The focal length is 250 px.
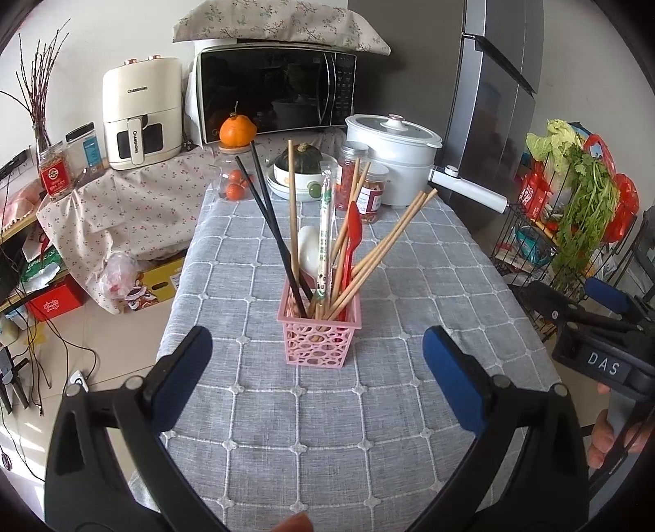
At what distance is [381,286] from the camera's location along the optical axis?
384 millimetres

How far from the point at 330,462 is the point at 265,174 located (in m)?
0.564

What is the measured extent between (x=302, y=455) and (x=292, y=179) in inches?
10.73

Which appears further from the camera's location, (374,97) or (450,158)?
(374,97)

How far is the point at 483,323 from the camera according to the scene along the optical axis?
32.7cm

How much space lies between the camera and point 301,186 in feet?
1.672

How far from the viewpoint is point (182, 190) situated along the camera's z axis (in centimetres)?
59.8

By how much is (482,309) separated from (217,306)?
41.8cm

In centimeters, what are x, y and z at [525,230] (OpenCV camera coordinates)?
(49.2, -6.5, 44.0)

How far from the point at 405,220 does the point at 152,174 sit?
0.617m

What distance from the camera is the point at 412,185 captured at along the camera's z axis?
516 mm

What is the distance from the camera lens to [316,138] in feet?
2.335

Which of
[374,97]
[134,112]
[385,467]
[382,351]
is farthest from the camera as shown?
[374,97]

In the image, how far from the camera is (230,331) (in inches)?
12.13

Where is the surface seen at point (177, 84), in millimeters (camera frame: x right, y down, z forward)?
(-358, -449, 460)

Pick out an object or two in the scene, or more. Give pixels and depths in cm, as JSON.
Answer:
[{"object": "red spoon", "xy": [352, 237], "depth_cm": 23.7}, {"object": "white spoon", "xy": [309, 250], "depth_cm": 25.7}]

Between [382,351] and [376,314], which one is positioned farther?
[376,314]

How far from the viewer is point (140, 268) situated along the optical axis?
1.894ft
